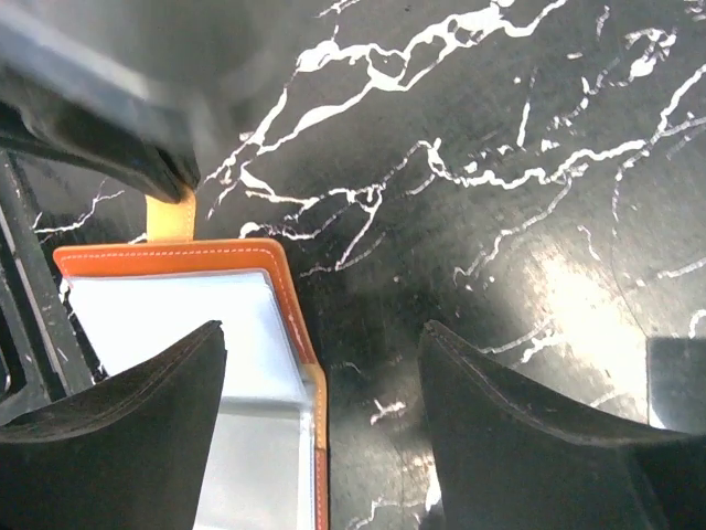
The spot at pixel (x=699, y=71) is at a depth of 17.8 cm.
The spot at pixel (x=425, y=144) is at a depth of 20.3 cm.
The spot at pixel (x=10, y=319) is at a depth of 26.4 cm.
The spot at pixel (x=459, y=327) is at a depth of 19.2 cm.
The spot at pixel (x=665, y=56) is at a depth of 18.1 cm.
